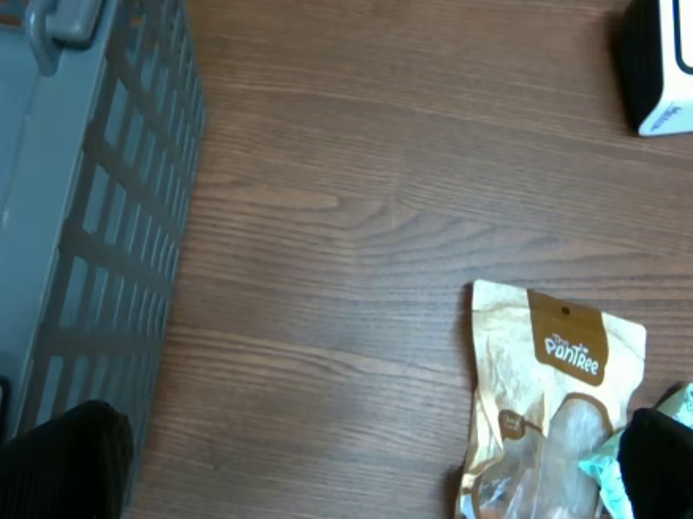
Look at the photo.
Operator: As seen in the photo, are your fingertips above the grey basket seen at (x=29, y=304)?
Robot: No.
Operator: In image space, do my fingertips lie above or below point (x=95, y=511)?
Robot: In the photo, the fingertips are above point (x=95, y=511).
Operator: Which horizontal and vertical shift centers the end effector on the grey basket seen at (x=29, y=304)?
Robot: 84 millimetres left and 5 millimetres up in the end effector's frame.
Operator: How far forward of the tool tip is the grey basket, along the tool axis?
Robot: About 36 millimetres.
